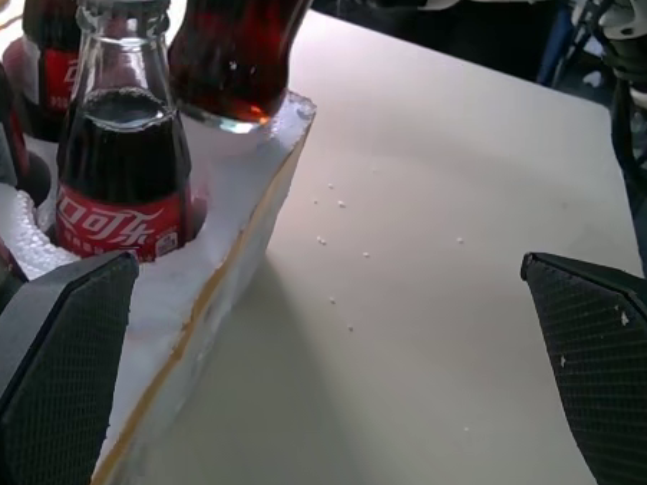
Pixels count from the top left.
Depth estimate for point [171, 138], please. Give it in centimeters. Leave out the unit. 18.9
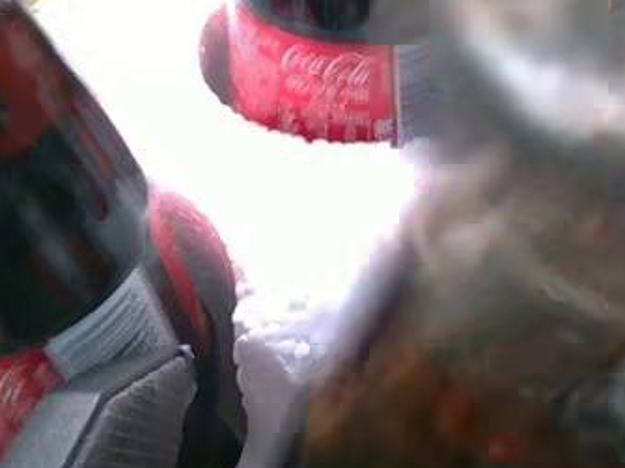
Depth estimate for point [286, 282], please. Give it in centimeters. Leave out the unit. 12.2
